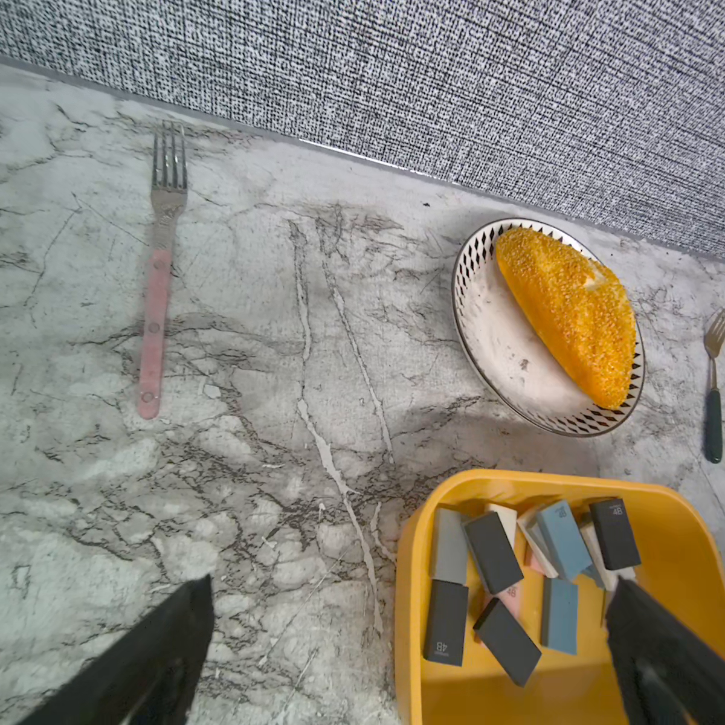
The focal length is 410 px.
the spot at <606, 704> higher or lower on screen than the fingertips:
Lower.
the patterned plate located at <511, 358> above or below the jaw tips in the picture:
Above.
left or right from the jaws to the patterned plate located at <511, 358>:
Right.
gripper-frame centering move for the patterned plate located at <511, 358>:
Right: 9.8 cm; down: 6.7 cm.
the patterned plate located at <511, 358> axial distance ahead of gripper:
26.3 cm.
